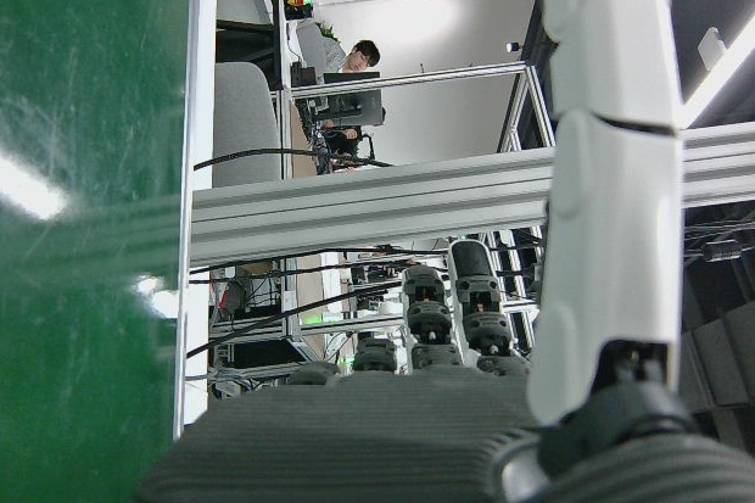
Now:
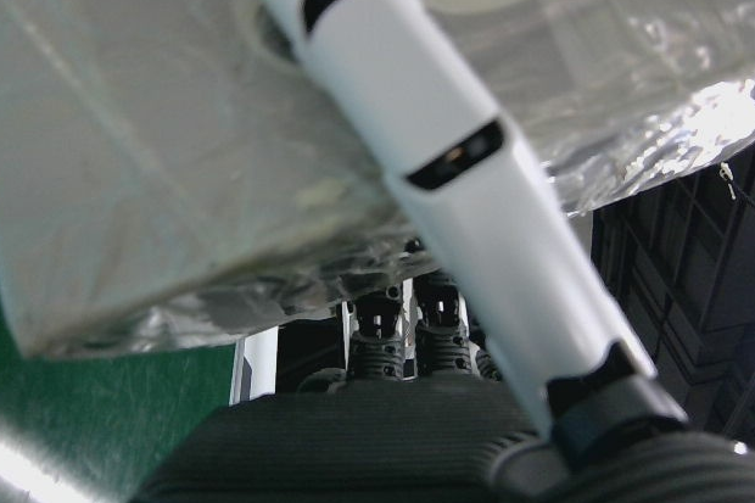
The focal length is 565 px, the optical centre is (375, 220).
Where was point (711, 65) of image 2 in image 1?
out of view
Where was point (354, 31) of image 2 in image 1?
out of view
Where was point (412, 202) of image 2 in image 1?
moved
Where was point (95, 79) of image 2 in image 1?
out of view
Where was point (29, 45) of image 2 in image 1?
out of view
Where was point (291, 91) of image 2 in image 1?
out of view
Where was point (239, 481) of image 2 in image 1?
on the gripper
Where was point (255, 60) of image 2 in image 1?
out of view
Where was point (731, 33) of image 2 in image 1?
out of view
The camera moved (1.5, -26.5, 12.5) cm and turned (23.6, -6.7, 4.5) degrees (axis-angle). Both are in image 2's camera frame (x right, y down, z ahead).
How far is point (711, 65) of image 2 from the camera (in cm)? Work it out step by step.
In image 1: out of view, so can't triangulate
Depth ≈ 10.9 cm
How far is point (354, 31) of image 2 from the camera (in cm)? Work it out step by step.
In image 1: out of view, so can't triangulate
Depth ≈ 8.5 cm
